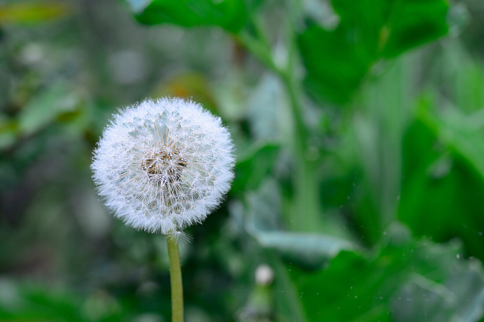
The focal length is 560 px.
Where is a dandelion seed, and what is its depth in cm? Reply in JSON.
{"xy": [163, 166], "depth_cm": 17.7}
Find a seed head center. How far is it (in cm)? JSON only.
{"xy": [165, 164], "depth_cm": 17.7}
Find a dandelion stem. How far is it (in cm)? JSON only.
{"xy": [175, 280], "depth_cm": 16.4}
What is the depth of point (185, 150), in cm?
18.1
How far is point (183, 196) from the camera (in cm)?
17.2
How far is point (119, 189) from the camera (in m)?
0.176
